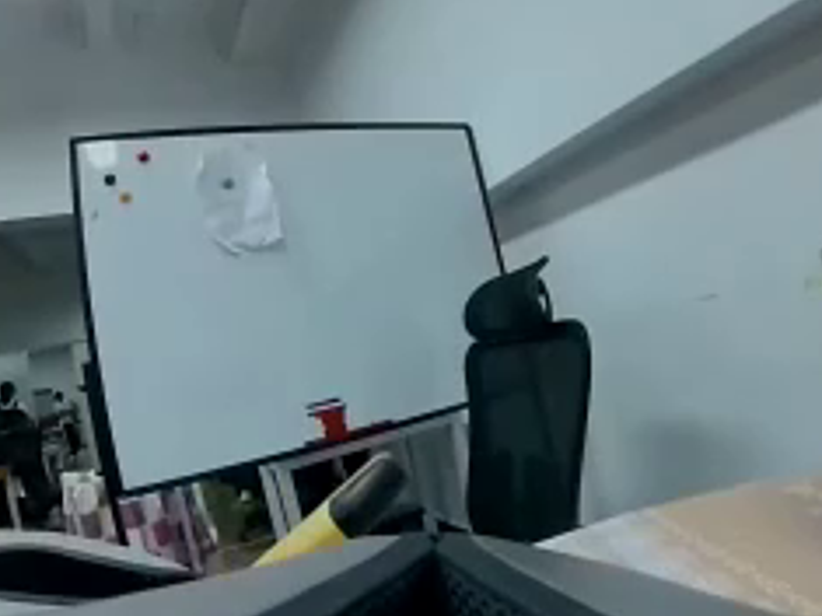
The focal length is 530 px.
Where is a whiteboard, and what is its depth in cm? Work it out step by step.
Pixel: (278, 295)
Edges: (275, 128), (308, 452)
Size in pixels = sqrt((308 - 275)**2 + (452 - 128)**2) = 326 px
Real size ~ 88.3 cm
Depth = focal length * real size / size in pixels = 530 * 88.3 / 326 = 143.6 cm
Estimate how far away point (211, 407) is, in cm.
121.4
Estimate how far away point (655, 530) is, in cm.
58.9
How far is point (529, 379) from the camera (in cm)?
114.4
